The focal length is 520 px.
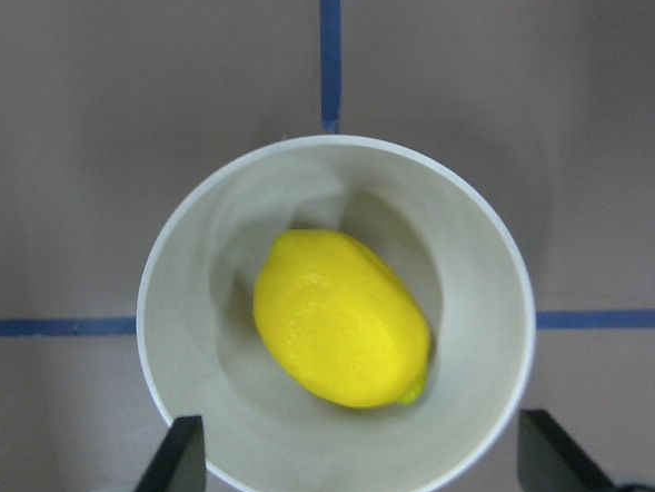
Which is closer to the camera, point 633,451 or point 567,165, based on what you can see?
point 567,165

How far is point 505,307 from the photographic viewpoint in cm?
20.8

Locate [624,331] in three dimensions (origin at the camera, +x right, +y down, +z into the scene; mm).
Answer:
(151, 43, 265)

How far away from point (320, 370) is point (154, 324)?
0.229 ft

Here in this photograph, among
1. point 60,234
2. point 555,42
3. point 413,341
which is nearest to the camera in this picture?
point 413,341

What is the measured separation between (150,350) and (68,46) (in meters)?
0.16

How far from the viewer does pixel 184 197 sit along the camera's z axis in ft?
0.86

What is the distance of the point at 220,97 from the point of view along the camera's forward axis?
252mm

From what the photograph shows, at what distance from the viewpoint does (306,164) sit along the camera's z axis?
21.1cm

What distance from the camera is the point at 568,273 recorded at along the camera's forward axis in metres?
0.26

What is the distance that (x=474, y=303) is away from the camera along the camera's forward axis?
234 mm

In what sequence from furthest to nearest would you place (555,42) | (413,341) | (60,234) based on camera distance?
(60,234), (555,42), (413,341)

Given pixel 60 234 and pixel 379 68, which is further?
pixel 60 234

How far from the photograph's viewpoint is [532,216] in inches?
10.12

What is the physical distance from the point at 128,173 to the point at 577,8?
23.0 cm

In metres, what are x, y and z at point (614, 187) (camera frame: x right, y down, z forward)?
(0.139, -0.028, 0.253)

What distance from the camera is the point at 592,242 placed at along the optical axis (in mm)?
258

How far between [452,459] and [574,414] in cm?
10.2

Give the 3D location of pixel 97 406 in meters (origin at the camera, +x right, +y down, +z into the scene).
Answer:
(-0.127, 0.089, 0.285)

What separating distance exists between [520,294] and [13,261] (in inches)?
9.87

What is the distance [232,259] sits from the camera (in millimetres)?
250

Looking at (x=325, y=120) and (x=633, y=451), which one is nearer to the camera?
(x=325, y=120)

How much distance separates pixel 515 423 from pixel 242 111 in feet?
0.70
